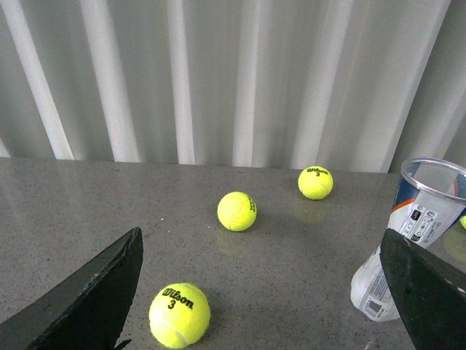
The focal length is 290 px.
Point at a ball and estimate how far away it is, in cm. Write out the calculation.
Position in the image: (180, 310)
Edges: (148, 315), (210, 315)
Size in pixels = 210 - 148 = 62 px
Physical size ≈ 6.8 cm
Distance from the camera = focal length × physical size / size in pixels = 290 × 6.8 / 62 = 31.8 cm
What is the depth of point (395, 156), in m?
0.727
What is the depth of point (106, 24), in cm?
52.9
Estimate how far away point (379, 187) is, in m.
0.667
